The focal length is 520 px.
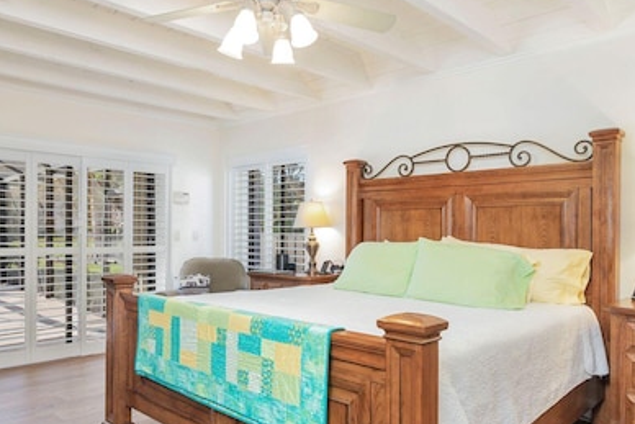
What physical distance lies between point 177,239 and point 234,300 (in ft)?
9.69

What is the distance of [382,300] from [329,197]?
6.19 ft

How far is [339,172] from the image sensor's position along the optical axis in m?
4.82

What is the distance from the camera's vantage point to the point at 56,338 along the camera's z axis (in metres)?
4.71

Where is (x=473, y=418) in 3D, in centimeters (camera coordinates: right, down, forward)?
(56, 74, 181)

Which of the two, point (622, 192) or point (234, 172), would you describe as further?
point (234, 172)

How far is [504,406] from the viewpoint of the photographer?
2.00 m

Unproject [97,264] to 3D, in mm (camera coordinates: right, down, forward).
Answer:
(-2134, 515, 4970)

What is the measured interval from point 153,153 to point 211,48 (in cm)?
180

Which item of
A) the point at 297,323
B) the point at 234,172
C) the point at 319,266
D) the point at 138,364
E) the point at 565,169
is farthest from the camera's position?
the point at 234,172

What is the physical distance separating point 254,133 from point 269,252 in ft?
4.35

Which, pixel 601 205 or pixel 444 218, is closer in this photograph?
pixel 601 205

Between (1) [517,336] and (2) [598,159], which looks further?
(2) [598,159]

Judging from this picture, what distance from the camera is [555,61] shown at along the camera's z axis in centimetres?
352

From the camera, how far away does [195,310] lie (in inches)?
97.7

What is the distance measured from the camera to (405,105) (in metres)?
4.36

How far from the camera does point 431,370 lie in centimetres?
161

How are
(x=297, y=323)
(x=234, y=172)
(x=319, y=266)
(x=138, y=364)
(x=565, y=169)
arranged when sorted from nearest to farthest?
1. (x=297, y=323)
2. (x=138, y=364)
3. (x=565, y=169)
4. (x=319, y=266)
5. (x=234, y=172)

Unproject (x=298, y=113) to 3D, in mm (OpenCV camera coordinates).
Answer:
(-188, -970, 5252)

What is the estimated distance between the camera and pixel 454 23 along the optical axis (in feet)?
10.4

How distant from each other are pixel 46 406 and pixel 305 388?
239 centimetres

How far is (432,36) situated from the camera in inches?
154

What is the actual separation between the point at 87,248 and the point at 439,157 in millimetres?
3340
